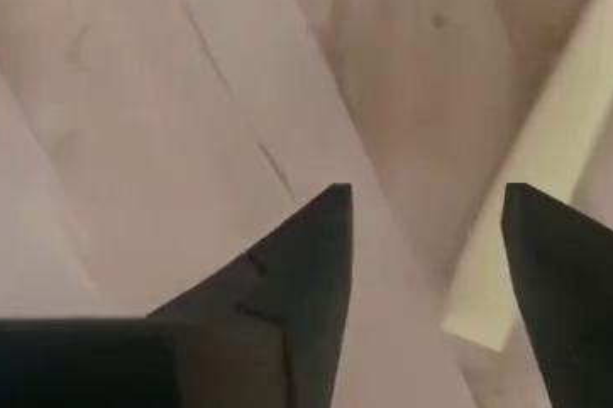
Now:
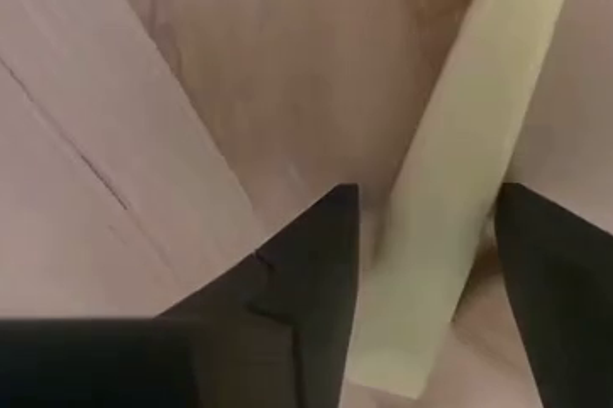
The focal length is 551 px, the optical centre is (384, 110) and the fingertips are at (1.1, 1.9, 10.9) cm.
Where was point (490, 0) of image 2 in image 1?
[575, 53]
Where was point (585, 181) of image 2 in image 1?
out of view
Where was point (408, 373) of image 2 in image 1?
[493, 328]
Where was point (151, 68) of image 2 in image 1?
[322, 82]
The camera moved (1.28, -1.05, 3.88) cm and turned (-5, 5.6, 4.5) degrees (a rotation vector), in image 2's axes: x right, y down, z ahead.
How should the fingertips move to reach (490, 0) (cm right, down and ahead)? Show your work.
Same point in image 1: (575, 53)
Lens distortion: small
Corrected for the turn = (575, 53) rotated by (5, -5.6, -4.5) degrees = (512, -6)
Parallax in x = 512 − 490 = 22 px
Pixels from centre = 512 − 384 = 128 px
Depth = (focal length × move right − pixels from centre × move ahead) / parallax = (551 × 1.28 − 128 × 3.88) / 22 = (705.28 − 496.64) / 22 = 208.64 / 22 = 9.5 cm
Right of the camera = (x − centre x) × depth / focal length = (490 − 384) × 9.5 / 551 = 1.8 cm
Down from the camera = (y − centre y) × depth / focal length = (0 − 110) × 9.5 / 551 = -1.9 cm
Offset = (right, down, depth) − fingertips = (1.8, -1.9, 9.5) − (1.1, 1.9, 10.9) = (0.7, -3.8, -1.4) cm
Between the fingers? no
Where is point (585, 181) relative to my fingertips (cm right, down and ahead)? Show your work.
Same point in image 1: out of view, so can't triangulate
Estimated depth ≈ 10.9 cm
Right of the camera = (x − centre x) × depth / focal length = (585 − 384) × 10.9 / 551 = 4.0 cm
Down from the camera = (y − centre y) × depth / focal length = (181 − 110) × 10.9 / 551 = 1.4 cm
Offset = (right, down, depth) − fingertips = (4.0, 1.4, 10.9) − (1.1, 1.9, 10.9) = (2.9, -0.5, 0.0) cm
Between the fingers? maybe
